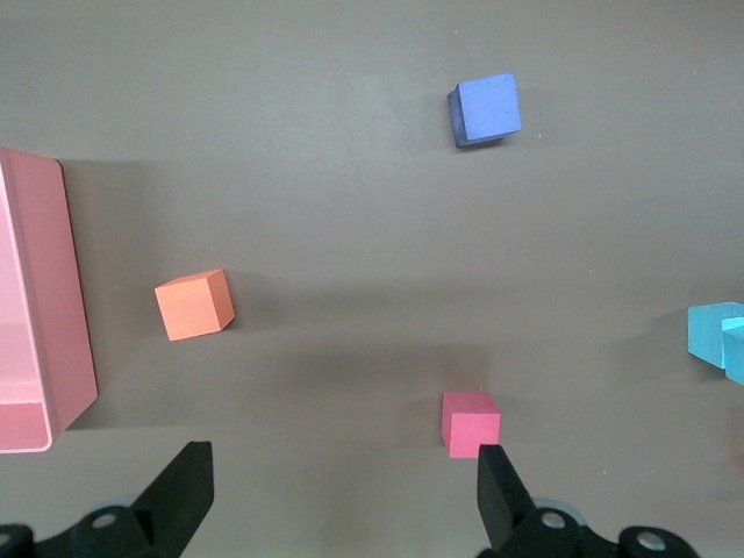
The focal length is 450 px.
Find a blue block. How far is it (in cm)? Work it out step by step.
Pixel: (484, 105)
Edges: (479, 78), (491, 141)
Size in the image = √((491 − 479)² + (141 − 78)²) = 64 px
Physical size ≈ 6.4 cm
Depth = focal length × physical size ÷ size in the image = 450 × 6.4 ÷ 64 = 45.0 cm
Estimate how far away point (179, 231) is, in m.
0.54
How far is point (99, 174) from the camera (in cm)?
52.4
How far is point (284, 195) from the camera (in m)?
0.54
